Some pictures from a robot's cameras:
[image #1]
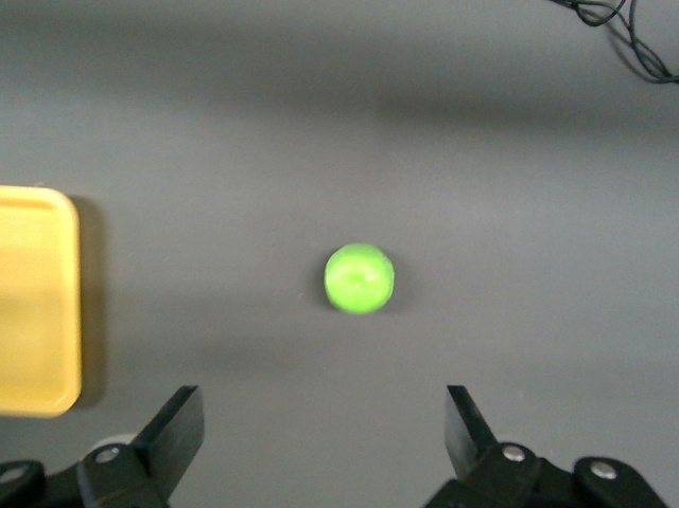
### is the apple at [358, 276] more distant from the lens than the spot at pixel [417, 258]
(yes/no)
no

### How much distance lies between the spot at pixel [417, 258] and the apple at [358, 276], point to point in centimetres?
9.7 cm

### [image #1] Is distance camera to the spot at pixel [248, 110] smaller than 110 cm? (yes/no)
yes

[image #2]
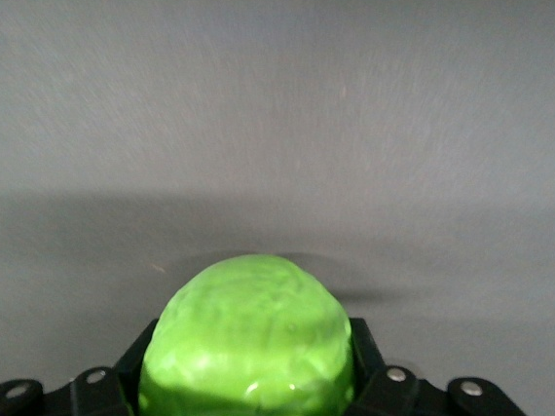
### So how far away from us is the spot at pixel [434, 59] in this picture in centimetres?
15.6 cm

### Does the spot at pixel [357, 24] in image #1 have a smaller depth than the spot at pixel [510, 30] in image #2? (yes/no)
no

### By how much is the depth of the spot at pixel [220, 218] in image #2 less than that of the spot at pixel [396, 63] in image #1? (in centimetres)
28.1 cm

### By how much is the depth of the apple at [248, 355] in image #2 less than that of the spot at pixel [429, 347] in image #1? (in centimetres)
38.2 cm

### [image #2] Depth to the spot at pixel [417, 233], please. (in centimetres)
16.8 cm

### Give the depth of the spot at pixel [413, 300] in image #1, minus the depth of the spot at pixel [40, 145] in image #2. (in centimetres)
32.0 cm

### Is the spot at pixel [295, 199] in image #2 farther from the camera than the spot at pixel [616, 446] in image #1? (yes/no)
no

